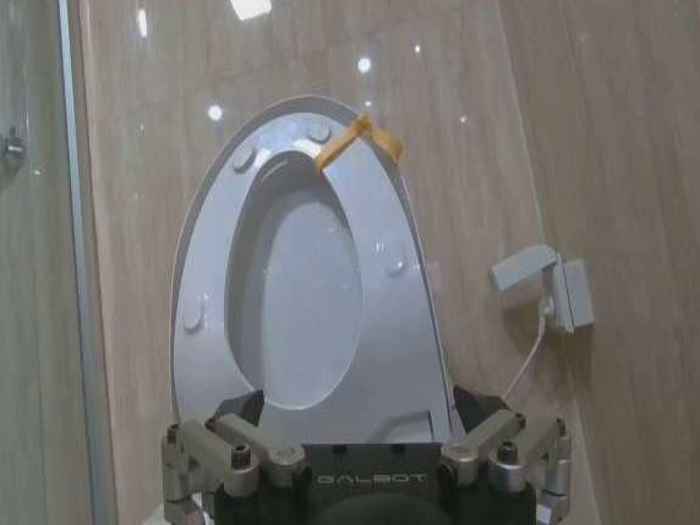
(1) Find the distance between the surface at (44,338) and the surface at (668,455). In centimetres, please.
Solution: 118 cm or so.
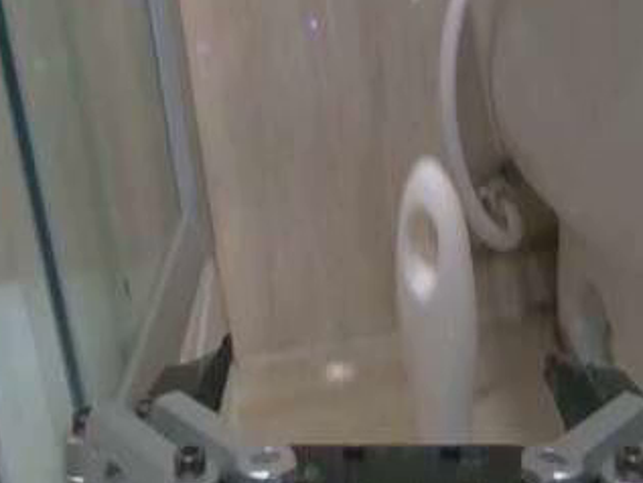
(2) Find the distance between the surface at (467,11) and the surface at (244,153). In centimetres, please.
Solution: 27 cm or so.
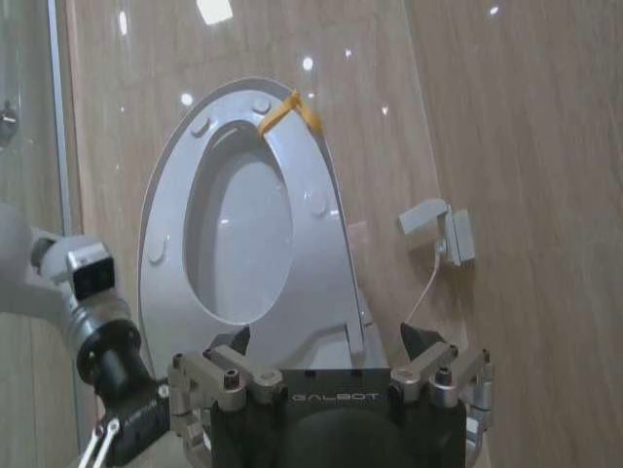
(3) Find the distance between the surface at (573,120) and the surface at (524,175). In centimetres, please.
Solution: 12 cm or so.
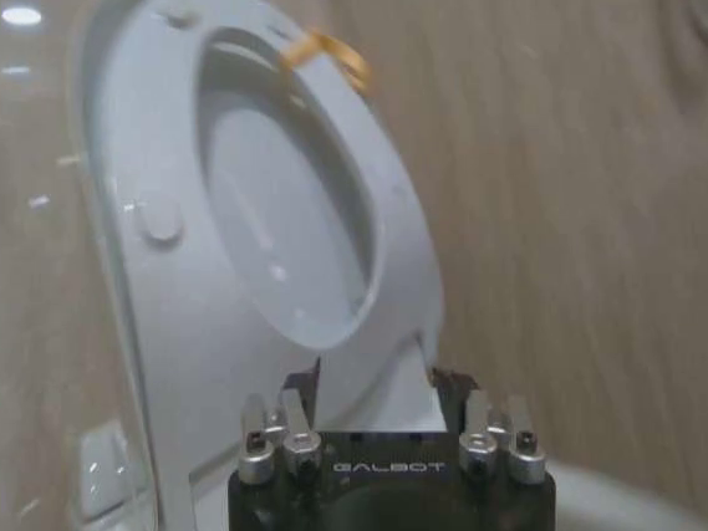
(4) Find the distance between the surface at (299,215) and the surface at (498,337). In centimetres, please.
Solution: 48 cm or so.
